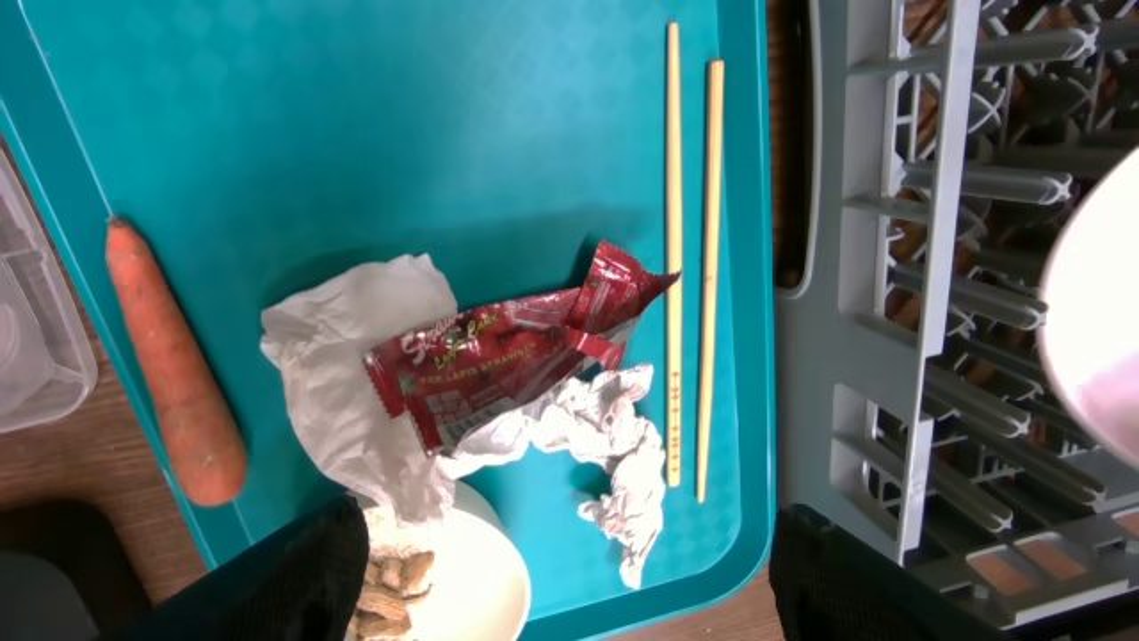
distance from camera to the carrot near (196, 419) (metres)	0.247
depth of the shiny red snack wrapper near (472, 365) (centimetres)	25.4
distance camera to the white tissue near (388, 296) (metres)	0.257
